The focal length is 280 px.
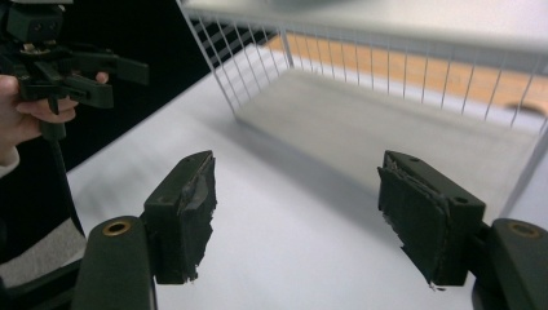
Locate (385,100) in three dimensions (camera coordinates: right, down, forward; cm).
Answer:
(16.2, -7.9, 40.4)

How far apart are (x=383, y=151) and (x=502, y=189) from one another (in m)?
0.121

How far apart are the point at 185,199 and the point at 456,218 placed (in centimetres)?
6.8

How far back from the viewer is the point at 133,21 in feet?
2.942

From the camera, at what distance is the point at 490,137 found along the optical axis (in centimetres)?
31.6

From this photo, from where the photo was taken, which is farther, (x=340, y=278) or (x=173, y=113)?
(x=173, y=113)

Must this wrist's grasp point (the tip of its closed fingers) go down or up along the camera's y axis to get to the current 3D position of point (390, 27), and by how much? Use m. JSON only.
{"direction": "up", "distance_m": 0.086}

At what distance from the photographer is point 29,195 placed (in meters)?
1.082

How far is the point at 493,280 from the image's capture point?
62 millimetres

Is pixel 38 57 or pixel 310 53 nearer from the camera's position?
pixel 38 57

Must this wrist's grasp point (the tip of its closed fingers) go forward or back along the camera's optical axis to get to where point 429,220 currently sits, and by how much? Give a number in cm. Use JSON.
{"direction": "back", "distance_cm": 3.9}

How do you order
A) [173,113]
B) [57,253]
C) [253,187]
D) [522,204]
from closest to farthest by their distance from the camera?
[522,204] → [253,187] → [173,113] → [57,253]

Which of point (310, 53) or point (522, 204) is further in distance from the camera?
point (310, 53)

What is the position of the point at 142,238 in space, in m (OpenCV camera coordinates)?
(-0.029, 0.019, 0.063)

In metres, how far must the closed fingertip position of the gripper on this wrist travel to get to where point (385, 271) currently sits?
0.218

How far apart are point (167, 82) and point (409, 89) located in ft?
2.927

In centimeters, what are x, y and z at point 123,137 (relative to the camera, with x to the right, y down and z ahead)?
(-31.0, -3.5, 57.9)

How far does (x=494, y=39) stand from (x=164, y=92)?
108.0 centimetres

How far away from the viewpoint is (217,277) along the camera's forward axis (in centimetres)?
32.0

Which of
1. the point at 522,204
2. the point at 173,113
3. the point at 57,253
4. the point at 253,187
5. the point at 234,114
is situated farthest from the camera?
the point at 57,253

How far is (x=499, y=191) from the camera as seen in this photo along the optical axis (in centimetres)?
27.4

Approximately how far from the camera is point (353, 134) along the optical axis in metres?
0.380

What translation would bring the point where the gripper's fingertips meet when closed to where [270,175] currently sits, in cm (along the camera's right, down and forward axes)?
(-1.3, 2.2, 28.5)

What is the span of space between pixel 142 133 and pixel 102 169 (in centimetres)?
10.0

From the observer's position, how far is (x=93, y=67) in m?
0.324

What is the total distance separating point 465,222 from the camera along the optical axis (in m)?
0.067

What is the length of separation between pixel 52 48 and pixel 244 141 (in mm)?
267
